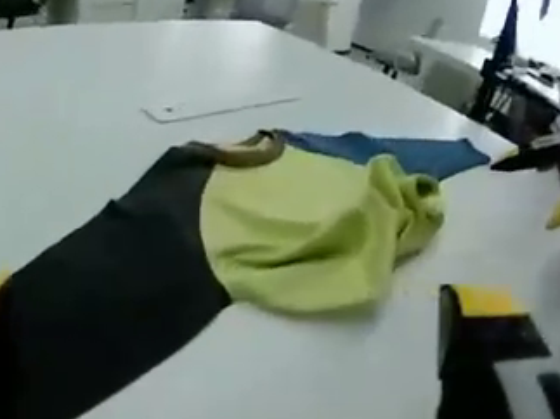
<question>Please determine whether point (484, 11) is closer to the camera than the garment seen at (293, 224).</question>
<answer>Nope.</answer>
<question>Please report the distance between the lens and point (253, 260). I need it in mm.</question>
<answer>303mm.</answer>
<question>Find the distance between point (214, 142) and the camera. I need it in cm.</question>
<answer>46.0cm.</answer>
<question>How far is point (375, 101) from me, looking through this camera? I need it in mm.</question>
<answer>758mm.</answer>
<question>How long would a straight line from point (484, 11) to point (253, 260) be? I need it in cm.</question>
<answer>515.9cm.</answer>
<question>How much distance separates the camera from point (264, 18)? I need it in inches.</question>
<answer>104.1in.</answer>
